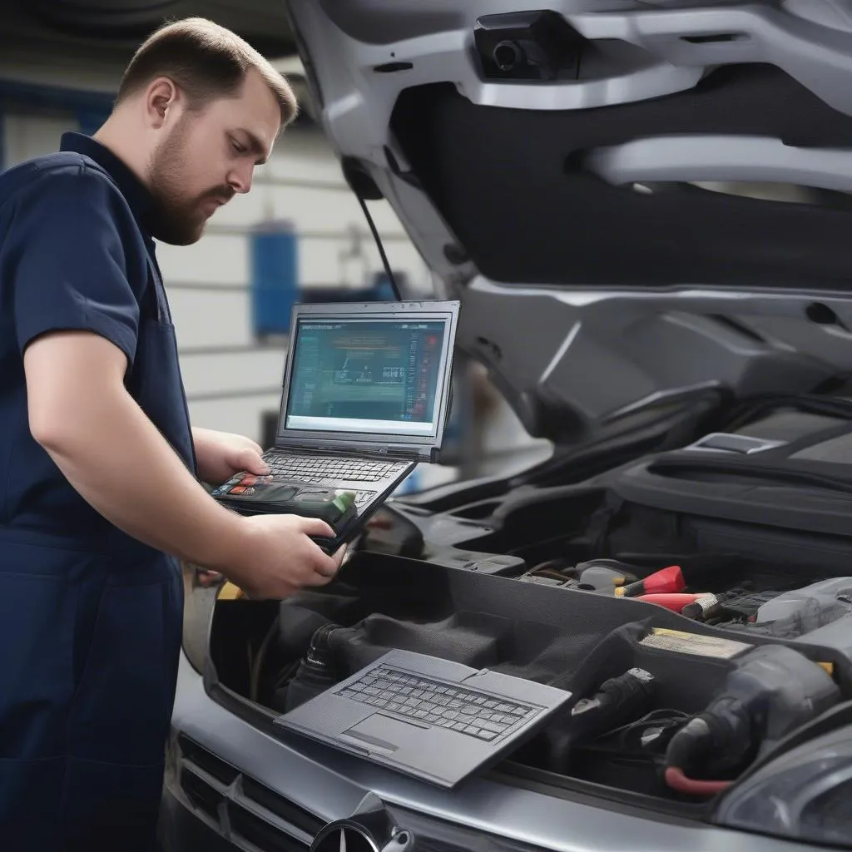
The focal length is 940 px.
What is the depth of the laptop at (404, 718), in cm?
96.7
